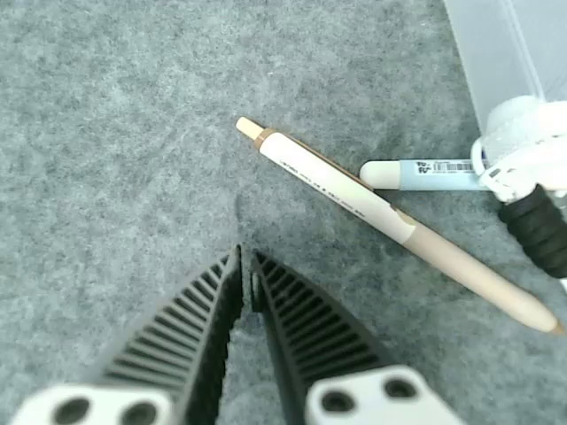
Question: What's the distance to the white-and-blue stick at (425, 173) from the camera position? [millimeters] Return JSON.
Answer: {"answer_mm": 172}

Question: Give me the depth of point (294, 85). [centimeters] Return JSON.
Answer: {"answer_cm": 19.4}

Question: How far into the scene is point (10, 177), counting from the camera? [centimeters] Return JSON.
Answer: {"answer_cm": 17.0}

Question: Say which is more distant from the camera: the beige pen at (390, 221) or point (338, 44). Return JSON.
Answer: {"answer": "point (338, 44)"}

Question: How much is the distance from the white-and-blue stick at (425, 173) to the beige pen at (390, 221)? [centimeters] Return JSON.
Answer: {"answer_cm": 2.7}

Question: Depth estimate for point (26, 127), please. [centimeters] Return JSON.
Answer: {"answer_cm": 17.5}

